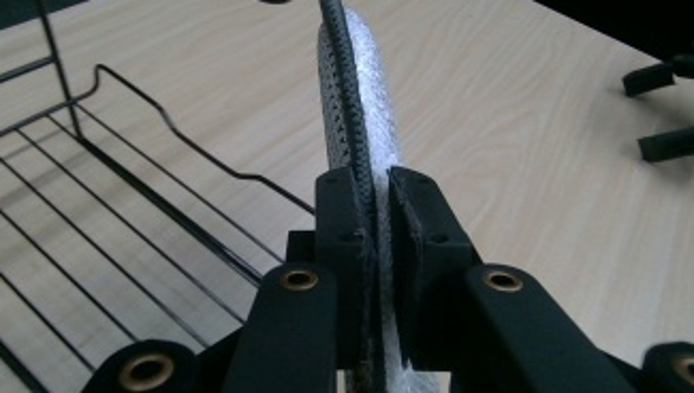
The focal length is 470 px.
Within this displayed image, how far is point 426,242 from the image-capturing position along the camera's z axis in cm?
7.8

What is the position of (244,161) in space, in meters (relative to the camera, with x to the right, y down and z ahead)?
(-0.070, -0.024, 0.312)

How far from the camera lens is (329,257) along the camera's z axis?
8.0 centimetres

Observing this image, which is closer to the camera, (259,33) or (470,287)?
(470,287)

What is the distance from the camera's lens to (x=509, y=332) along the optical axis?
0.062 m

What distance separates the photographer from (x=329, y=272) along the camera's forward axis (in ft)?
0.244

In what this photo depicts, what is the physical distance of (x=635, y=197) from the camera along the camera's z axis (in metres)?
0.370

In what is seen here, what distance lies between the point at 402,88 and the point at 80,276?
28.1 cm

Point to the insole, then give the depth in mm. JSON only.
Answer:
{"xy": [359, 101], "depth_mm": 128}

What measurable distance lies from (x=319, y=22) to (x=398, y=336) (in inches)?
15.77

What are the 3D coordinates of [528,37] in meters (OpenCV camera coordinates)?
(0.197, -0.174, 0.503)

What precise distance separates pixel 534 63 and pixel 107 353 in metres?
0.448

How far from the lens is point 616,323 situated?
0.955 ft

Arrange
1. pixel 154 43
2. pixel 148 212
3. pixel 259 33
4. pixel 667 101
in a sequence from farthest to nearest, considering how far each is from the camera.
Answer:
pixel 667 101 → pixel 259 33 → pixel 154 43 → pixel 148 212

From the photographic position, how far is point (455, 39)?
1.538 feet

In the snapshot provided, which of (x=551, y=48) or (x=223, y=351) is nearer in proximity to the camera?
(x=223, y=351)

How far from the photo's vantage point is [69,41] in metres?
0.355

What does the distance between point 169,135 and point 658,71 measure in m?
0.443
